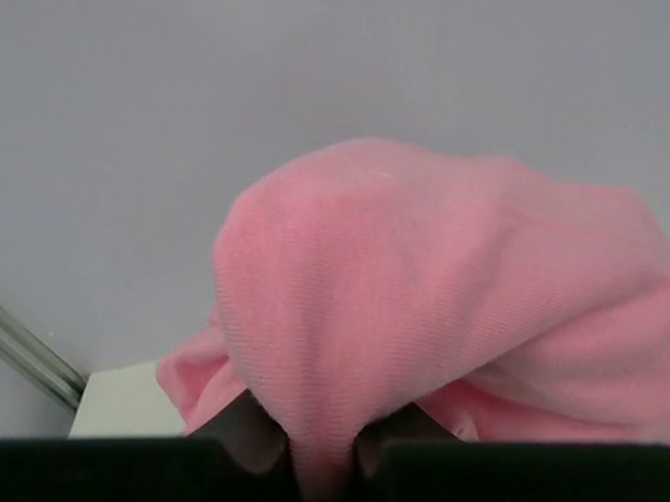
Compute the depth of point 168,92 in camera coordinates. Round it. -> approx. 45 cm
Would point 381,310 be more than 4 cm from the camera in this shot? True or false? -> true
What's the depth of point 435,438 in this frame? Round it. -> approx. 8 cm
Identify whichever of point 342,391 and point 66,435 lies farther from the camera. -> point 66,435
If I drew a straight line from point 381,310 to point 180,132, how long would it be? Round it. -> approx. 42 cm
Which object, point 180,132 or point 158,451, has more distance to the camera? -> point 180,132
